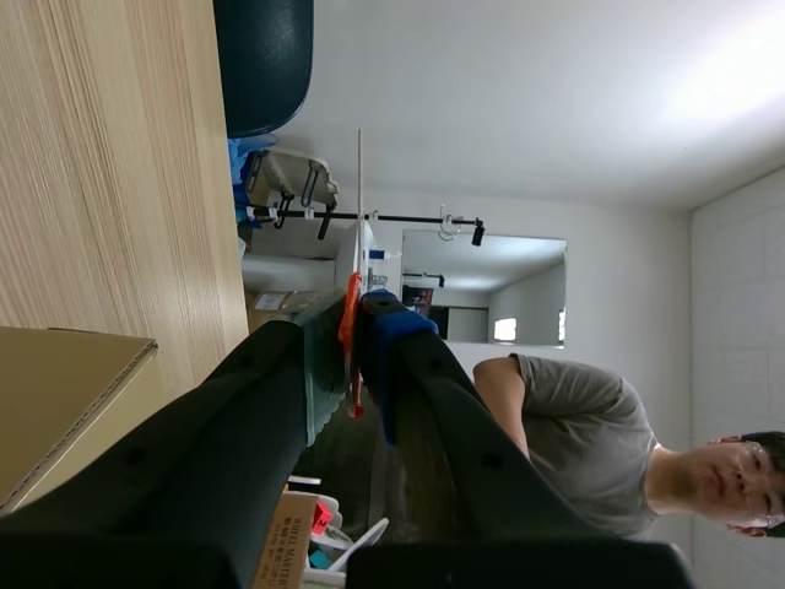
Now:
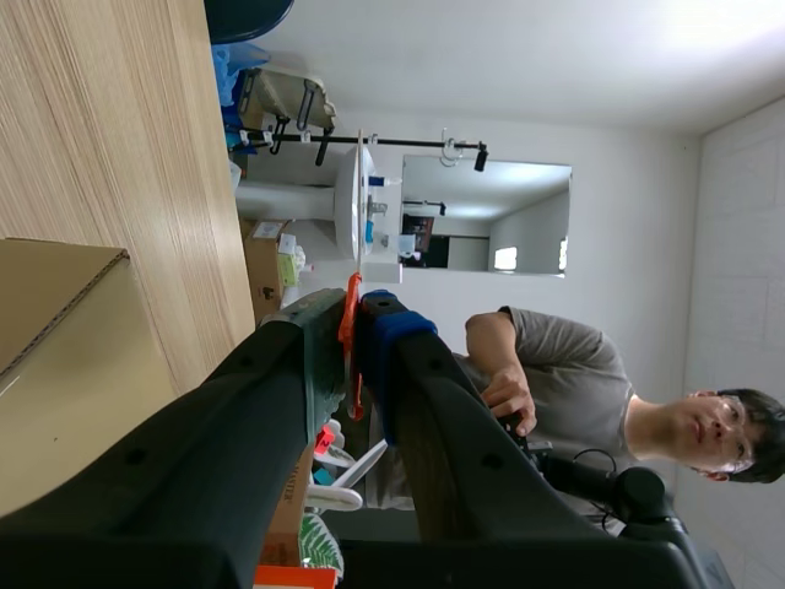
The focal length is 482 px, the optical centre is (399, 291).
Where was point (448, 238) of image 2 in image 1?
[447, 309]
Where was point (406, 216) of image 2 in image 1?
[406, 287]
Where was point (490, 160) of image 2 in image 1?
[486, 234]
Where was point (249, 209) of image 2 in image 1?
[252, 281]
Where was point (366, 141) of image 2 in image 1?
[367, 217]
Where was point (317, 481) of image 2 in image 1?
[313, 565]
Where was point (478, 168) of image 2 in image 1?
[476, 242]
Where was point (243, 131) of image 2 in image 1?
[249, 208]
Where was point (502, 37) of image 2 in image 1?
[495, 123]
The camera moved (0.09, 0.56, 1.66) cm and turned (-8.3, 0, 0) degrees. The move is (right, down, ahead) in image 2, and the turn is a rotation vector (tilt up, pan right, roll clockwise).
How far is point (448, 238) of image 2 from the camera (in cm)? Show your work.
In image 1: (447, 309)
Lens distortion: small
Corrected for the turn = (447, 309) rotated by (8.3, 0, 0) degrees = (447, 239)
Disparity in x = 447 - 448 = -1 px, too small to triangulate
Estimated depth ~ 266.1 cm
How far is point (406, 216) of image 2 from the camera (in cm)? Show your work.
In image 1: (406, 287)
Lens distortion: small
Corrected for the turn = (406, 287) rotated by (8.3, 0, 0) degrees = (406, 217)
Disparity in y = 217 - 216 = 1 px, too small to triangulate
Estimated depth ~ 263.8 cm
